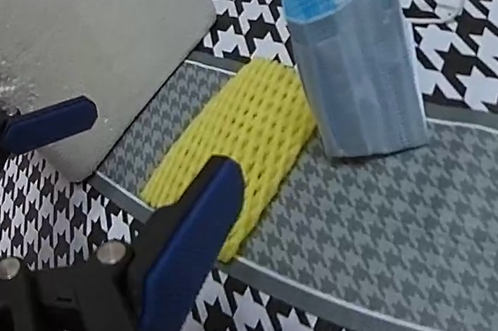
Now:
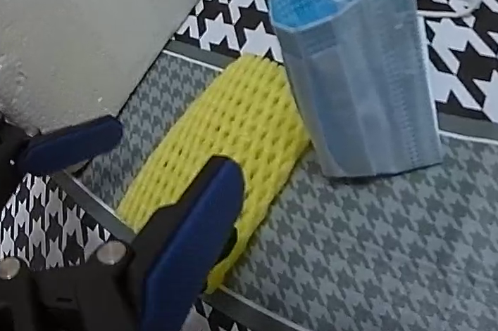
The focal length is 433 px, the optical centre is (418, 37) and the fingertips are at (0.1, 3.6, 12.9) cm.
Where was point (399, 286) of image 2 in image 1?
[392, 248]
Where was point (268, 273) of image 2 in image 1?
[278, 241]
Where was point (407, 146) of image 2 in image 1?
[397, 128]
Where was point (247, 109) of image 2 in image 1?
[259, 103]
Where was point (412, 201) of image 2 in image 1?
[403, 176]
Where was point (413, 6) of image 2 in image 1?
[399, 8]
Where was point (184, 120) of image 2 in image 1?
[202, 115]
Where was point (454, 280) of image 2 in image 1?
[440, 242]
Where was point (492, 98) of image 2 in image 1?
[472, 89]
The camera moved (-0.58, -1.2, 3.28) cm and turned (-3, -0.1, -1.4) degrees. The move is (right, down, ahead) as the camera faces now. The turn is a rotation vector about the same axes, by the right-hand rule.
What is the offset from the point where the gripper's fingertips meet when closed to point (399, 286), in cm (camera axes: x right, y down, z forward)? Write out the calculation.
Match in image 1: (392, 248)
Lens distortion: too large to triangulate
Depth by eye ~ 14.5 cm
Right of the camera ~ -0.7 cm
Down from the camera ~ 9.5 cm
Offset = (right, down, depth) - fingertips = (-0.7, 9.5, 14.5) - (0.1, 3.6, 12.9) = (-0.8, 5.9, 1.6) cm
Is that point where the fingertips would close? no
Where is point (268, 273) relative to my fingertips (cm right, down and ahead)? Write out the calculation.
Match in image 1: (278, 241)
Lens distortion: too large to triangulate
Depth by eye ~ 15.0 cm
Right of the camera ~ -6.1 cm
Down from the camera ~ 9.6 cm
Offset = (right, down, depth) - fingertips = (-6.1, 9.6, 15.0) - (0.1, 3.6, 12.9) = (-6.2, 6.0, 2.1) cm
Is that point where the fingertips would close? no
